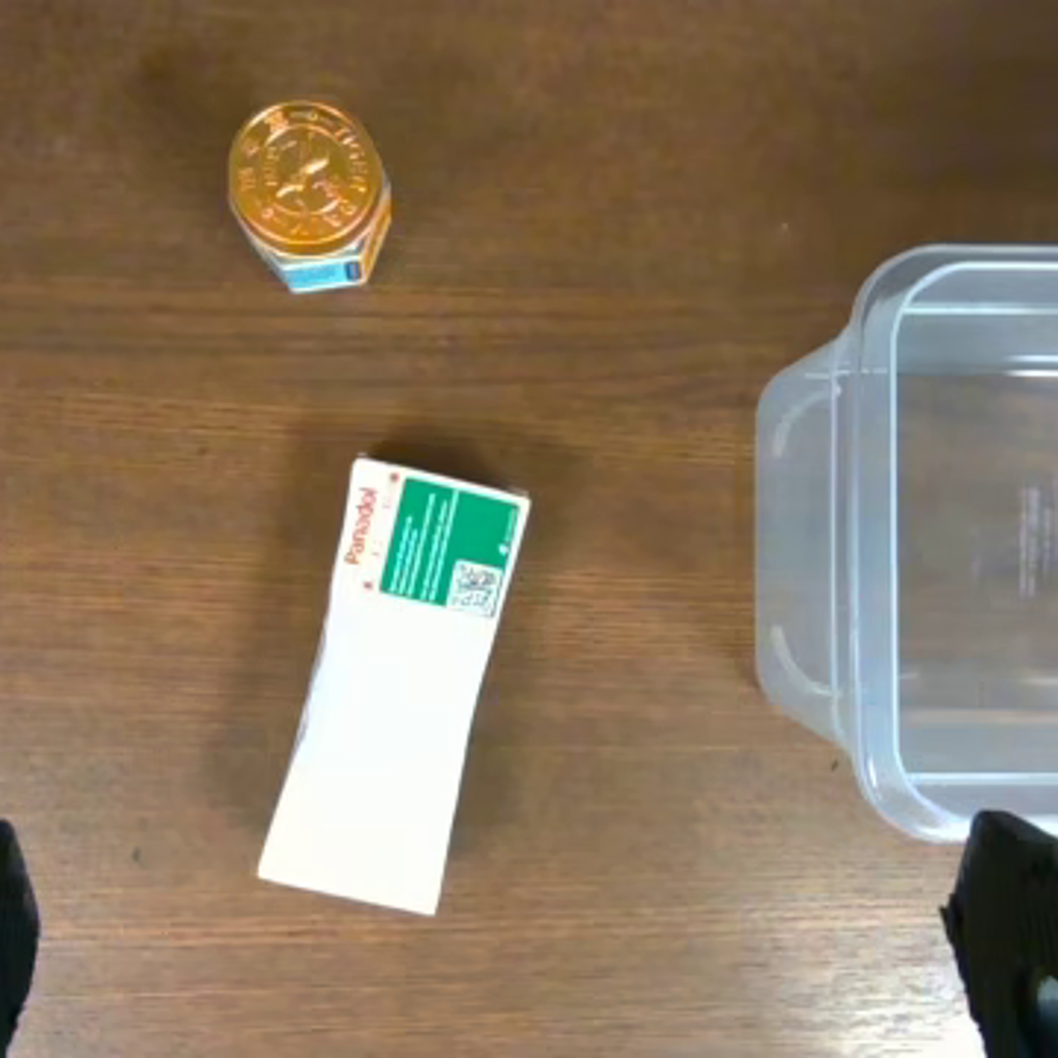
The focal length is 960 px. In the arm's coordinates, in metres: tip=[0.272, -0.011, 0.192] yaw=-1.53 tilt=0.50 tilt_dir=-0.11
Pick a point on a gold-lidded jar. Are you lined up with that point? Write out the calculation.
Gold-lidded jar: at (307, 180)
Spot straight below the gripper: (449, 674)
Offset right in the image ≈ -0.039 m
Offset up in the image ≈ 0.129 m
Image right, in the arm's axes = (cos(yaw), sin(yaw)) = (cos(-1.53), sin(-1.53)) = (0.041, -0.999)
Image up, in the arm's axes = (-sin(yaw), cos(yaw)) = (0.999, 0.041)
Move = offset right · image right + offset up · image up = -0.039 · (0.041, -0.999) + 0.129 · (0.999, 0.041) = (0.127, 0.044) m
Goal = tip + move = (0.272, -0.011) + (0.127, 0.044) = (0.399, 0.033) m
Distance to move = √(0.127² + 0.044²) = 0.134 m
Lined up (within 0.02 m)? 0.134 ≥ 0.02, so no
